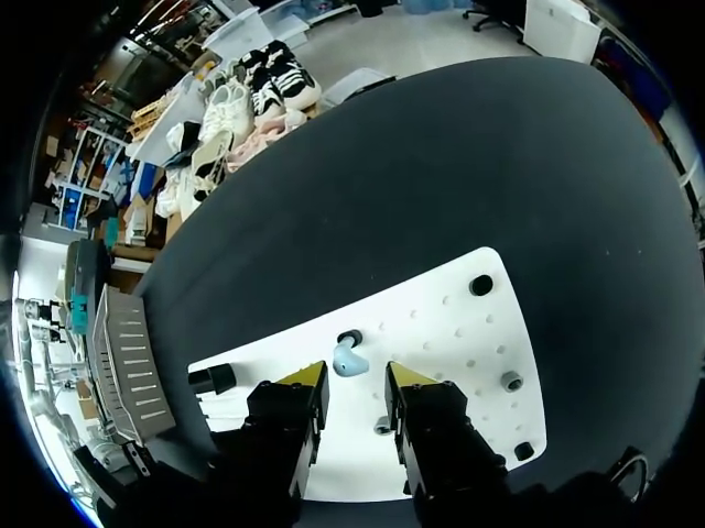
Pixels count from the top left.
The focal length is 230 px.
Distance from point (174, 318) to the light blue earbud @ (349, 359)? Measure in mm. Best guess: 250 mm.
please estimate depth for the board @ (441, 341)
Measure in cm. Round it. About 12 cm from the camera.
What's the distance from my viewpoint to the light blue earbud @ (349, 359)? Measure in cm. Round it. The camera is 10 cm from the light blue earbud @ (349, 359).
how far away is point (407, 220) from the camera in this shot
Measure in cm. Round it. Looks like 14 cm.
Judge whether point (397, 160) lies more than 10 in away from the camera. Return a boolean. False
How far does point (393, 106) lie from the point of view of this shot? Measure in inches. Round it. Looks like 6 in.
